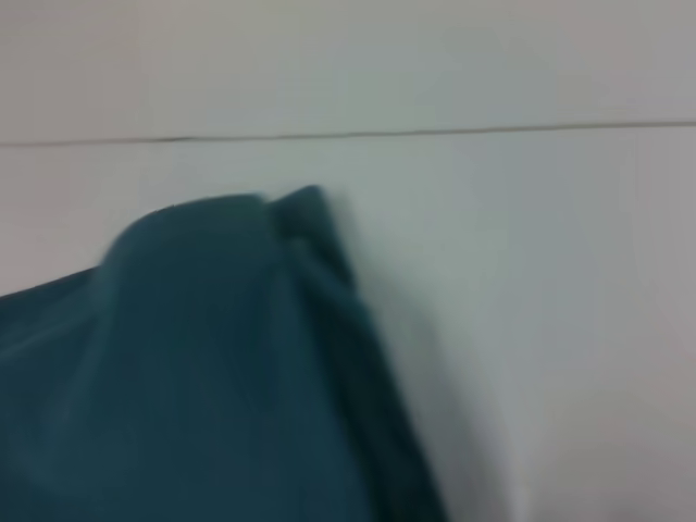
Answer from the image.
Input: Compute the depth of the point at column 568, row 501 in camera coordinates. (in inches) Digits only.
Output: 8.7
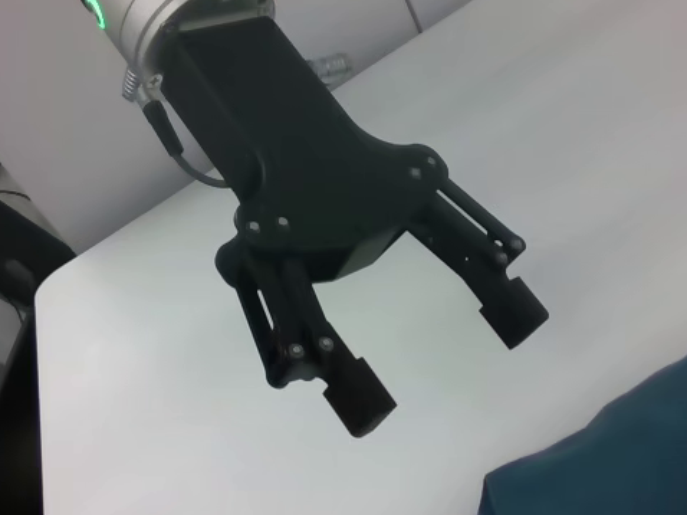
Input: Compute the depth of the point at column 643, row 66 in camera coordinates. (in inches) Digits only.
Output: 23.8
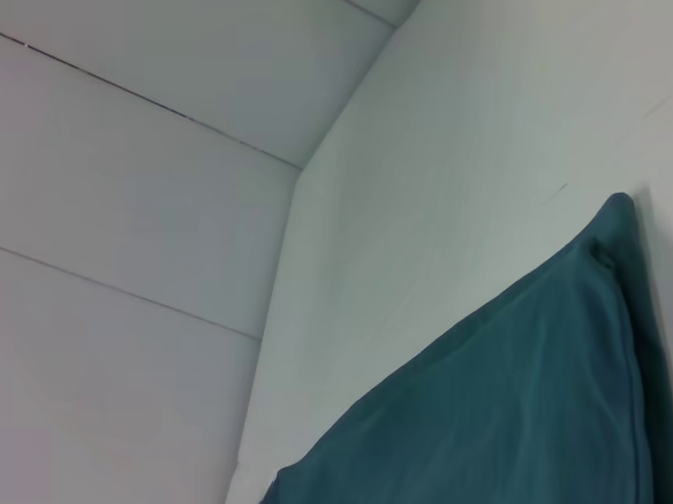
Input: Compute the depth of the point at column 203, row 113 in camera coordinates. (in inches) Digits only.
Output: 51.8
